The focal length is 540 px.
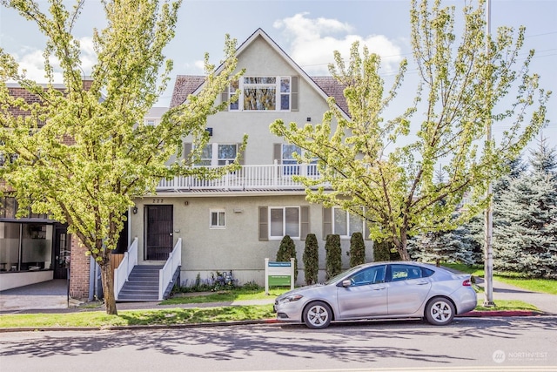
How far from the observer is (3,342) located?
11.3 meters

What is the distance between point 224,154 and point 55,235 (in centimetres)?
792

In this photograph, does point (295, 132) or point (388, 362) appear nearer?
point (388, 362)

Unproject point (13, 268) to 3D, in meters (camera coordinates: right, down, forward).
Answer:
(-10.23, 3.19, 20.78)

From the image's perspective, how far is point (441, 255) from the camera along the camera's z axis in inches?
1003

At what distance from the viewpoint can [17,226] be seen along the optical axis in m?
21.1

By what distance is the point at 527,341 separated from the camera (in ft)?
33.3

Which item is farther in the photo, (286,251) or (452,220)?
(286,251)

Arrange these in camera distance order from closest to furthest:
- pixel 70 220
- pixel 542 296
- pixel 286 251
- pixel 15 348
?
pixel 15 348
pixel 70 220
pixel 542 296
pixel 286 251

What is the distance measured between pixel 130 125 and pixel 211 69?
2.95m

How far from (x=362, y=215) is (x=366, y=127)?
2.60 meters

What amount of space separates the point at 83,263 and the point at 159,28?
8.81 m

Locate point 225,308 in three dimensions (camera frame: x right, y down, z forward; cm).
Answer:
(-147, 343, 1503)

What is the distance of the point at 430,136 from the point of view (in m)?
14.4

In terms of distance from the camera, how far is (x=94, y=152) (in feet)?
43.1

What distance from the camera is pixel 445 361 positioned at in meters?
8.70

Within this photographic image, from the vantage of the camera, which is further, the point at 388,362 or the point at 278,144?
the point at 278,144

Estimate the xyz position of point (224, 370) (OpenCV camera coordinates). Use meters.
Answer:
(-0.84, 2.86, 8.33)

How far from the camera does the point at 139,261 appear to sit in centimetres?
2205

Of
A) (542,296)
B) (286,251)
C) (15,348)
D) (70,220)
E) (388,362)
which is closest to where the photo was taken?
(388,362)

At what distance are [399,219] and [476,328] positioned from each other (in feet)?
11.9

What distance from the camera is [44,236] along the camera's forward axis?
22406 millimetres

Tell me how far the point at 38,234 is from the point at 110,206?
11266 mm
